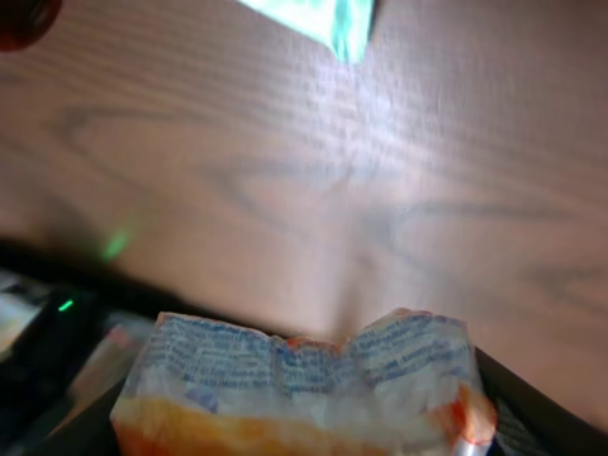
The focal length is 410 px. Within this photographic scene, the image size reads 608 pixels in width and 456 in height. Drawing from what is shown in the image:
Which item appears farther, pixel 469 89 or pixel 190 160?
pixel 190 160

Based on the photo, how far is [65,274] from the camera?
16.05 inches

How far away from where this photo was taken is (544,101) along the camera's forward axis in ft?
0.532

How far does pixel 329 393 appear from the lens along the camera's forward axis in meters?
0.075

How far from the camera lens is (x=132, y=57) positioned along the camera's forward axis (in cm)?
20.8

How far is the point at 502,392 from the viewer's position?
70 mm

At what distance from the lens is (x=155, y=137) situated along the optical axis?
0.797ft

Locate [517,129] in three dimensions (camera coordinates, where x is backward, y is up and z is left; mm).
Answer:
(-173, 42, -90)

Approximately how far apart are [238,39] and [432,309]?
7.99 inches

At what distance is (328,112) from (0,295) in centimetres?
42.0

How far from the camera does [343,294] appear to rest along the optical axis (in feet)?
0.968

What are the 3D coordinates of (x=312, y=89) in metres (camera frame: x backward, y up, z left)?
(-0.189, 0.064, -0.004)

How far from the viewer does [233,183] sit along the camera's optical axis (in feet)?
0.819

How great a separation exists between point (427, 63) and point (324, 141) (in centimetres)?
6.2

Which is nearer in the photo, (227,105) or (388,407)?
(388,407)

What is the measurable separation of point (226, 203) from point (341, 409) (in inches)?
8.15

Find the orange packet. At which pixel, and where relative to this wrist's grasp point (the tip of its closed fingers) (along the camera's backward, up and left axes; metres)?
(305, 373), offset (0.016, 0.007, -0.001)

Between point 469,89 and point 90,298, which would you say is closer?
point 469,89
